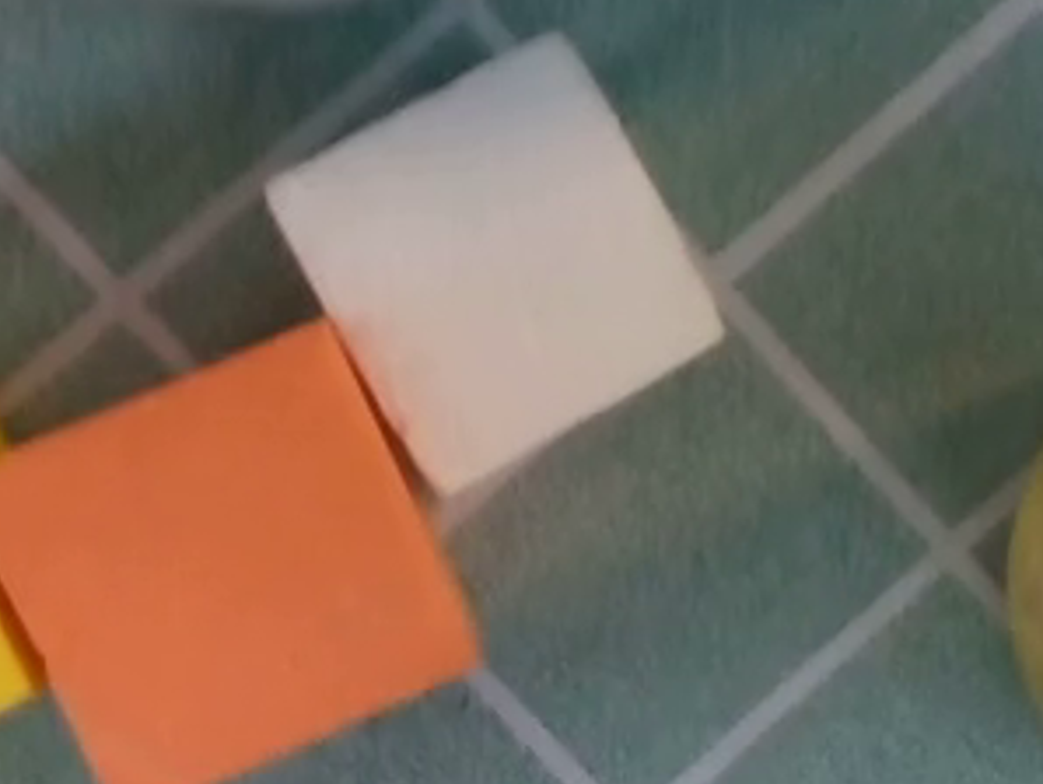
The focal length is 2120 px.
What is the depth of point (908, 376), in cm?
23.5
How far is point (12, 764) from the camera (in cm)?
22.5
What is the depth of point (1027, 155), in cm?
23.6
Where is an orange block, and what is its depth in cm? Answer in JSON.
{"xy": [218, 568], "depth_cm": 18.9}
